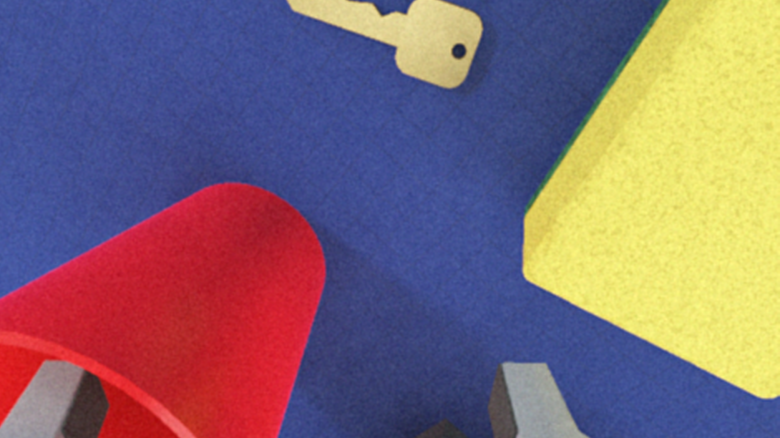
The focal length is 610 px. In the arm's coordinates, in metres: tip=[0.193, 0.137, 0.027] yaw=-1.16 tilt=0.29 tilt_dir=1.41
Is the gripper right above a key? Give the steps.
Key: pixel (409, 32)
Going straight down, the gripper lands at: (377, 222)
Error right in the image ≈ 0.007 m
Error up in the image ≈ 0.057 m
Image right, in the arm's axes = (cos(yaw), sin(yaw)) = (cos(-1.16), sin(-1.16)) = (0.399, -0.917)
Image up, in the arm's axes = (-sin(yaw), cos(yaw)) = (0.917, 0.399)
Move = error right · image right + error up · image up = 0.007 · (0.399, -0.917) + 0.057 · (0.917, 0.399) = (0.055, 0.016) m
Target = tip + move = (0.193, 0.137) + (0.055, 0.016) = (0.248, 0.153) m
Length of the move = √(0.055² + 0.016²) = 0.057 m
Lined up (within 0.02 m)? 0.057 ≥ 0.02, so no
